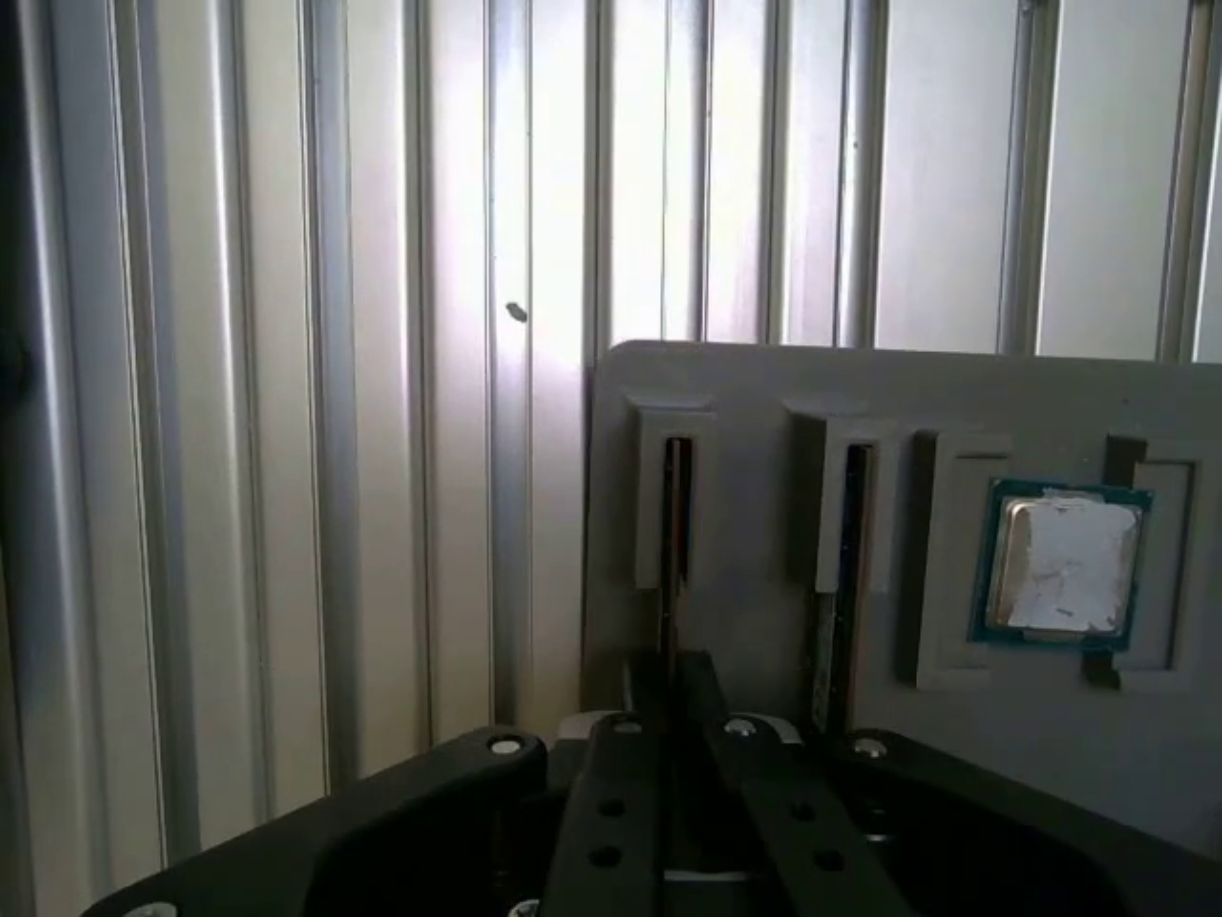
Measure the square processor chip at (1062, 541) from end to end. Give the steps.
True span ≈ 3.5 cm
Edge pixels: (1054, 642), (1068, 486)
Apparent span = √((1068 − 1054)² + (642 − 486)²) = 157 px
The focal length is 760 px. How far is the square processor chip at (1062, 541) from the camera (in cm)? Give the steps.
Distance from the camera = focal length × true span ÷ apparent span = 760 × 3.5 ÷ 157 = 16.9 cm
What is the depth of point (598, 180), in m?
0.169
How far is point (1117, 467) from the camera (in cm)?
16.7
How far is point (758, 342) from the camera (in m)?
0.173
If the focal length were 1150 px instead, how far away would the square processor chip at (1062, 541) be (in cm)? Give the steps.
Distance from the camera = focal length × true span ÷ apparent span = 1150 × 3.5 ÷ 157 = 25.6 cm
